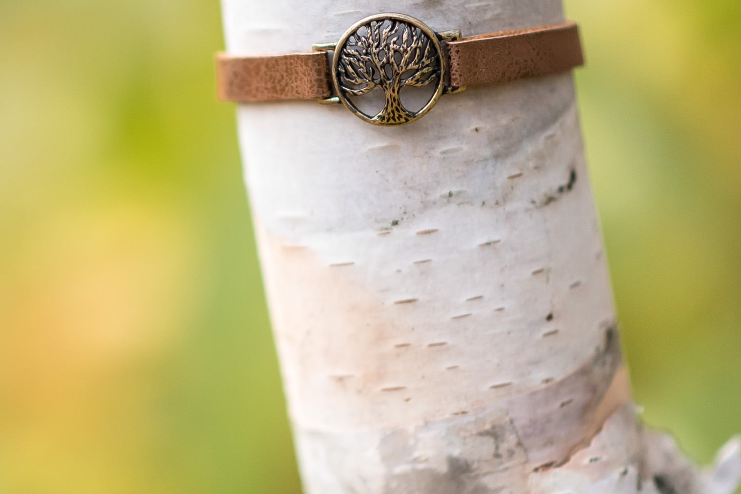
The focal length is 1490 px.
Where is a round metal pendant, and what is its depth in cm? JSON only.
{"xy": [388, 68], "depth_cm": 24.4}
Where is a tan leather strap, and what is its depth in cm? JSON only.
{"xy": [459, 54], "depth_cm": 24.9}
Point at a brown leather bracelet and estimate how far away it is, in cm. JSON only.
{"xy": [398, 65], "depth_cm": 24.3}
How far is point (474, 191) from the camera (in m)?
0.25
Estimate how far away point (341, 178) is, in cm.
25.5
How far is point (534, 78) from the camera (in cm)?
25.9
